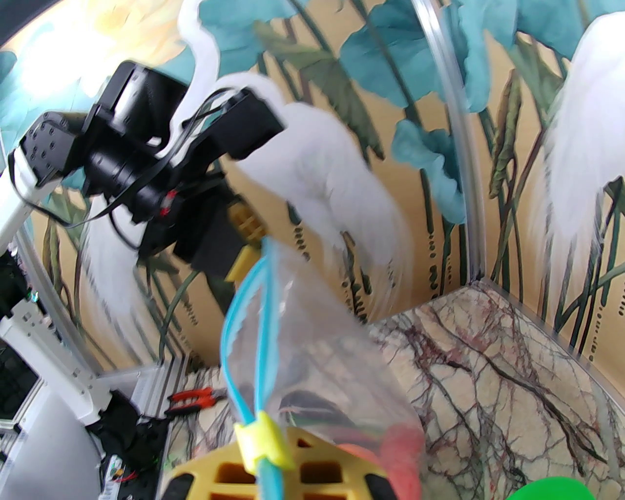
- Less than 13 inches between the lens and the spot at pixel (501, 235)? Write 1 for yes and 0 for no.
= 0
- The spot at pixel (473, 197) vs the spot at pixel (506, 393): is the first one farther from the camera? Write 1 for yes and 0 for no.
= 1
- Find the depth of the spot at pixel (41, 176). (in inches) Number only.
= 9.1
